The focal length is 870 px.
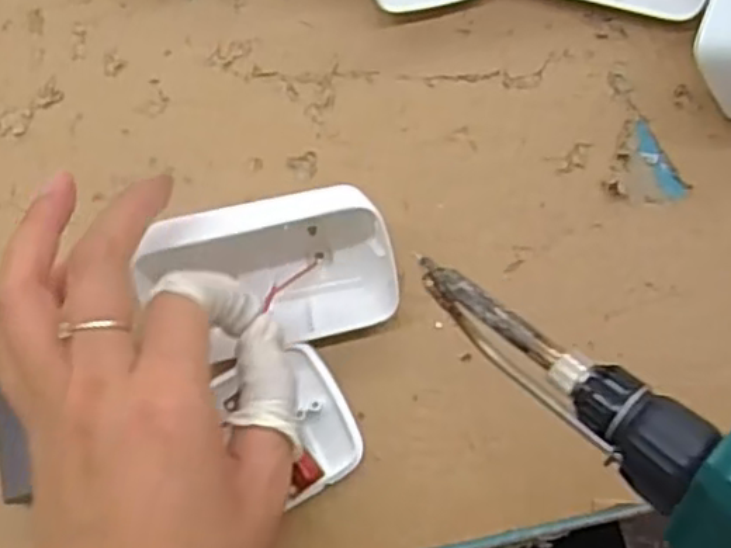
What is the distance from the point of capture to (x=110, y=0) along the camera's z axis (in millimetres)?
407

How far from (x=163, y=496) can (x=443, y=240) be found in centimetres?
16.6

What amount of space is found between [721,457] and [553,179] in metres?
0.185

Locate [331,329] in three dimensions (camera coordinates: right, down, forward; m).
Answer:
(-0.014, 0.022, 0.350)

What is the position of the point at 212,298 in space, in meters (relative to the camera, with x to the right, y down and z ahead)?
(-0.051, 0.008, 0.293)

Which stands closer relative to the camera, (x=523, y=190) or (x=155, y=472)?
(x=155, y=472)

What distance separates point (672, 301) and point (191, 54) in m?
0.239

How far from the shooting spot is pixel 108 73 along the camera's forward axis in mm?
395

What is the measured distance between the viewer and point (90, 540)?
25.6 cm

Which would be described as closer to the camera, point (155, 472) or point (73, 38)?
point (155, 472)

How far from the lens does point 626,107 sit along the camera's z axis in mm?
380

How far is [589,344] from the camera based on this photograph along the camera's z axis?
13.92 inches

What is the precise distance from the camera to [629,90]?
381 mm

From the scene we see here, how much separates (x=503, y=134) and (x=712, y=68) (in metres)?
0.089

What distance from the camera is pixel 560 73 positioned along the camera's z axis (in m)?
0.385

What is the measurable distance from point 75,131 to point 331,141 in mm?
114

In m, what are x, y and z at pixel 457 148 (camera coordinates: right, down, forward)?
(0.041, -0.056, 0.379)

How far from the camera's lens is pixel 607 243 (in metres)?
0.364

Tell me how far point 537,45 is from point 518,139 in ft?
0.158

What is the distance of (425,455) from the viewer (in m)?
0.349

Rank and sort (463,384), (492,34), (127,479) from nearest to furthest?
(127,479), (463,384), (492,34)

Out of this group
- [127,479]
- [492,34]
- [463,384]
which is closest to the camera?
[127,479]

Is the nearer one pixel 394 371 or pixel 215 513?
pixel 215 513
